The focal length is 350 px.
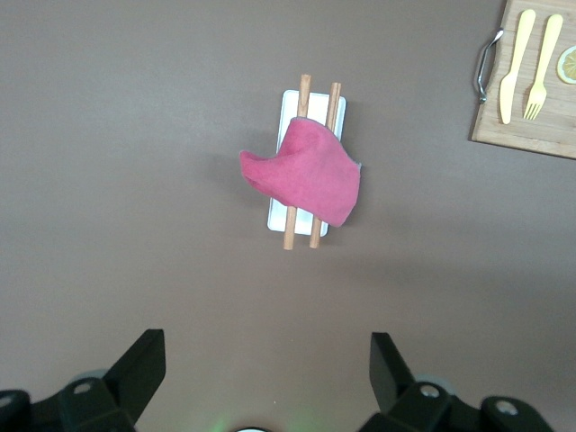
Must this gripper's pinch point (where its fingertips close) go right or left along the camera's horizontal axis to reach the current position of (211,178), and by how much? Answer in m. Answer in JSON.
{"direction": "left", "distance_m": 0.132}

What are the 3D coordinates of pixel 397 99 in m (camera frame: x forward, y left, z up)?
(0.591, -0.181, 0.205)

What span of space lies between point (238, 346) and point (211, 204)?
278mm

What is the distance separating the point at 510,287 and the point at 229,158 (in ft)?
1.865

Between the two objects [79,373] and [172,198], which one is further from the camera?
[79,373]

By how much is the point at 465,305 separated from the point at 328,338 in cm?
26.6

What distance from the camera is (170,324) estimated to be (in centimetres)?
66.9

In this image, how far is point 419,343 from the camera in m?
0.665

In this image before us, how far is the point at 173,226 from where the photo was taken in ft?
2.088

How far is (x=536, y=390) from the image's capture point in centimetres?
67.7

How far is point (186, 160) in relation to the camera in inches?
24.25

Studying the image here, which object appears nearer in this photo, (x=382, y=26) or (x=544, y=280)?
(x=382, y=26)

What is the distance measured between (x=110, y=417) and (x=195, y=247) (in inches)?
22.50

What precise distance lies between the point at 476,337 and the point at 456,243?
0.193m

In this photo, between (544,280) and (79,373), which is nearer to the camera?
(544,280)

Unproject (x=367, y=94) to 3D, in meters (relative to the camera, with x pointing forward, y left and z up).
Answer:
(0.591, -0.130, 0.214)

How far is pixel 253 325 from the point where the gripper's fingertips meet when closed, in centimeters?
52.4

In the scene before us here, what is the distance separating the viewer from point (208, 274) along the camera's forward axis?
2.134 ft

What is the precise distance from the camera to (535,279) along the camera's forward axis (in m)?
0.640

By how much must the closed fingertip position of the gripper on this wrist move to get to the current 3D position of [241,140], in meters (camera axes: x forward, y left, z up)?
(0.444, 0.075, 0.200)

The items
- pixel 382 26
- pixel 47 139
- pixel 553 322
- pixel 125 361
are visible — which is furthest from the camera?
pixel 553 322

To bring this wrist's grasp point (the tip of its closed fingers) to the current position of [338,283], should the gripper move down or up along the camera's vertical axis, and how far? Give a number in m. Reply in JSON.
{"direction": "down", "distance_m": 0.055}

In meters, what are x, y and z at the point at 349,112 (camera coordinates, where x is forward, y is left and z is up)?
(0.597, -0.101, 0.185)

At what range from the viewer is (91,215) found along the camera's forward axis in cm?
63.6

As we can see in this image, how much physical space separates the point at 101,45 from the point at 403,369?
0.684m

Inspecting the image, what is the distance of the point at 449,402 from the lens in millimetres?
101

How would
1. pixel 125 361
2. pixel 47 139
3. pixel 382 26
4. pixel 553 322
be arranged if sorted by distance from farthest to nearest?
pixel 553 322 → pixel 47 139 → pixel 382 26 → pixel 125 361
